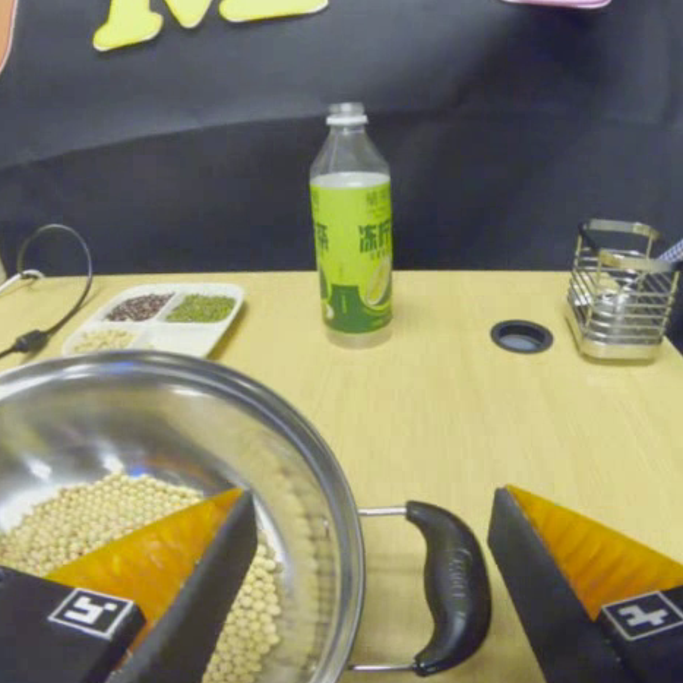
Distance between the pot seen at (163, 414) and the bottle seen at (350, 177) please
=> 22.5 cm
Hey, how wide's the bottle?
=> 5.8 cm
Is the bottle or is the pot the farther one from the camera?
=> The bottle
